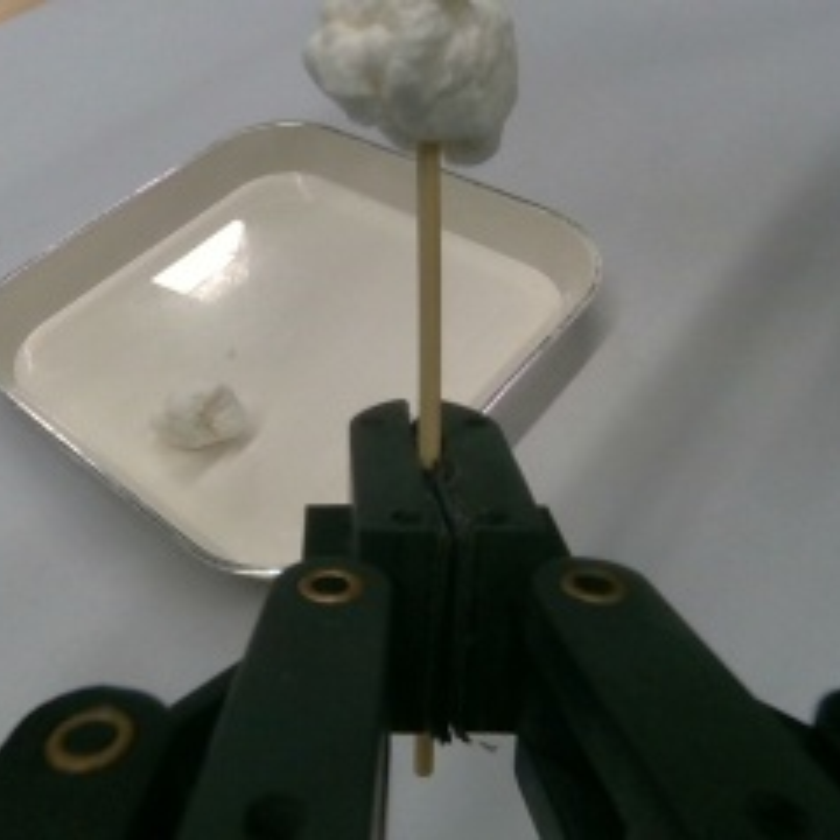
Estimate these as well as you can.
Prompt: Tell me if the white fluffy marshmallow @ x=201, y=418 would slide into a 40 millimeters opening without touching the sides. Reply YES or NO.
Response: YES

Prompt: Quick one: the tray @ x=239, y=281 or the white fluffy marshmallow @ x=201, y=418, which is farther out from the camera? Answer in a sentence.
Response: Of the pair the white fluffy marshmallow @ x=201, y=418 and the tray @ x=239, y=281, the one farther out is the tray.

